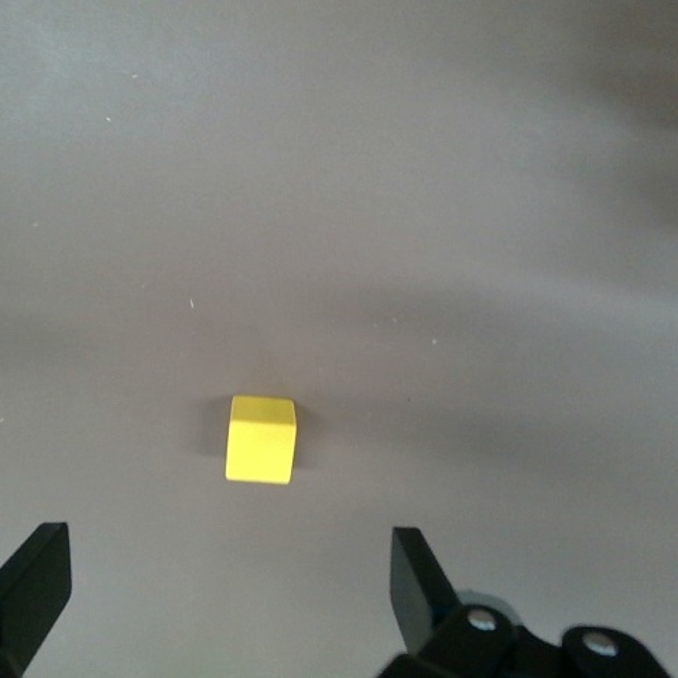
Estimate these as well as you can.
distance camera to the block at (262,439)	39.7 cm.
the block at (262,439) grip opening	4.9 cm.
